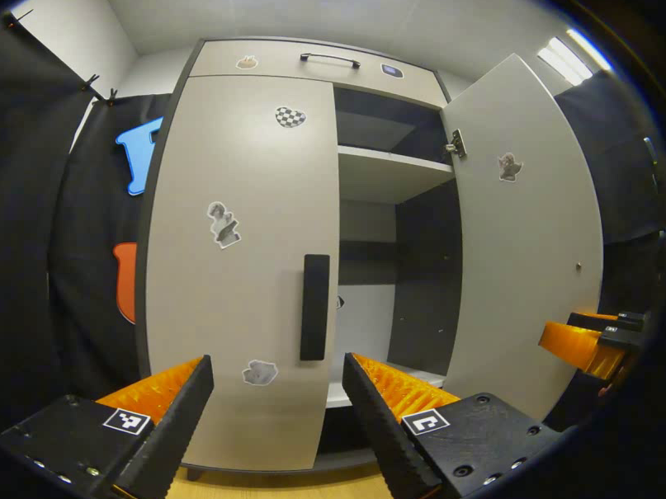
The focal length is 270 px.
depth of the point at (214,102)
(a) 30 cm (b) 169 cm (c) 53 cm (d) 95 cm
a
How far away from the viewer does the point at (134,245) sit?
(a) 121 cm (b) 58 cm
b
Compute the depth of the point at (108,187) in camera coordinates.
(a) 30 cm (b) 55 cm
b
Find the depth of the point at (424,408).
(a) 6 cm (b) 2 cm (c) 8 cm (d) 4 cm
c
